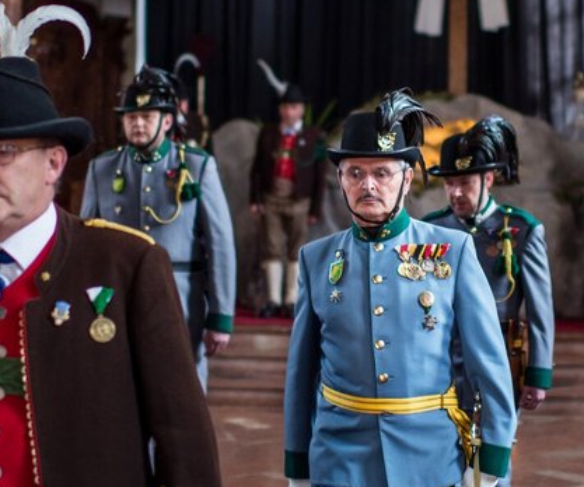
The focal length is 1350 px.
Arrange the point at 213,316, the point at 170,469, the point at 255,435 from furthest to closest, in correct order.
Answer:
the point at 255,435 > the point at 213,316 > the point at 170,469

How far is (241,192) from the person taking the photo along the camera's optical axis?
38.2ft

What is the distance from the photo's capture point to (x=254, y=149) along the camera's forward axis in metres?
11.9

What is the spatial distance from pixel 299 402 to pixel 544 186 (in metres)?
7.62

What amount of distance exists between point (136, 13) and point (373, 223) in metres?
11.5

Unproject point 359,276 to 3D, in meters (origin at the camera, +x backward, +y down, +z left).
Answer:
(-3.23, 0.08, -0.16)

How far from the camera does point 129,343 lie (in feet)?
7.23

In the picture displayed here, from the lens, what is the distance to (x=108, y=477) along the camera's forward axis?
2147mm

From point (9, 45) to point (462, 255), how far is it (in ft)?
4.30

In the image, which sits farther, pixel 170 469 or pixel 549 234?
pixel 549 234

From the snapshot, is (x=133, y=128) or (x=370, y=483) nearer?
(x=370, y=483)

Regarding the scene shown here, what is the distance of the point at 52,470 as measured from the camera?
2114 millimetres

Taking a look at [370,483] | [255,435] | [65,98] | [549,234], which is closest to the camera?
[370,483]

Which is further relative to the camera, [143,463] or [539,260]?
[539,260]

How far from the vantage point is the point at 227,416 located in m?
7.81

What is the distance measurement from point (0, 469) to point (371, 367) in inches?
47.7

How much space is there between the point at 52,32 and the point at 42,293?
10.6 meters

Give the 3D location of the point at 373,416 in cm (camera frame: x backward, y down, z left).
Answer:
(-314, 40, -19)

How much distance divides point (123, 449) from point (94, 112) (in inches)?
444

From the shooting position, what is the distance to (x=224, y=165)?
11.9 metres

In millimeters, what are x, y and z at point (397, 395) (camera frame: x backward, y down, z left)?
(-3160, 353, -245)

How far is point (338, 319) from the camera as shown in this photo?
323cm

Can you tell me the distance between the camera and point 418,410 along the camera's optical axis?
316cm
